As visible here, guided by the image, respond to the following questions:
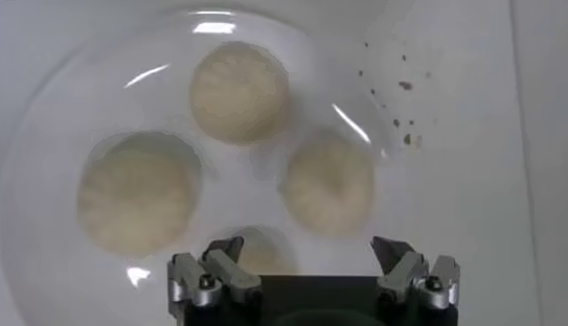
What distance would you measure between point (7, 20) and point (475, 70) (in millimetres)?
440

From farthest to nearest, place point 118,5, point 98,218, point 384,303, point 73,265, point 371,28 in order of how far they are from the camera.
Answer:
point 371,28 → point 118,5 → point 73,265 → point 98,218 → point 384,303

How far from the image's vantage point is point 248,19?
0.956 ft

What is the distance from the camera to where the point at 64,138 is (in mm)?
258

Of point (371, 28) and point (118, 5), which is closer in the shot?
point (118, 5)

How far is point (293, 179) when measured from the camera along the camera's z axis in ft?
1.028

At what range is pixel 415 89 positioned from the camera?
1.162ft

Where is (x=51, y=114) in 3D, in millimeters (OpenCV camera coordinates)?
(-170, -36, 253)

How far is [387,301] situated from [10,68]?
317 millimetres

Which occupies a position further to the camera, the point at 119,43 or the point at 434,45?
the point at 434,45

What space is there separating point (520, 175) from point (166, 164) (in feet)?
1.207

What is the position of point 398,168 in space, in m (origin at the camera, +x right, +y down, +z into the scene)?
(0.114, 0.006, 0.339)

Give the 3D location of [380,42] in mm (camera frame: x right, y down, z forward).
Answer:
(99, -124, 349)

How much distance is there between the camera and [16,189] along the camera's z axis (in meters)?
0.246

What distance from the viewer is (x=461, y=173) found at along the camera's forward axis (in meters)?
0.357

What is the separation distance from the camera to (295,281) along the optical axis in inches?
6.42

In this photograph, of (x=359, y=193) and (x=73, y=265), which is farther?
(x=359, y=193)

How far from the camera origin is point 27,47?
27.5 centimetres

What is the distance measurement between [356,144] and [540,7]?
0.271m

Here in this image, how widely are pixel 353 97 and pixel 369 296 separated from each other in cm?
20.6

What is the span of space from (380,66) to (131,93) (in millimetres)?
236

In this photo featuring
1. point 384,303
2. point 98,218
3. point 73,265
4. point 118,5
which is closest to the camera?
point 384,303

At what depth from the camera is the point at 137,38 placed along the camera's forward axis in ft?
0.894
